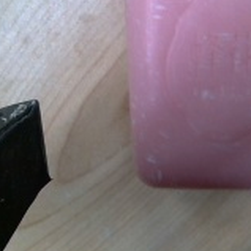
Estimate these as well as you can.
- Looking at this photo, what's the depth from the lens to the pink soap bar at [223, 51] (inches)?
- 3.3 inches
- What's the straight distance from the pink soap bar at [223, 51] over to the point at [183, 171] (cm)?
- 3.5 centimetres
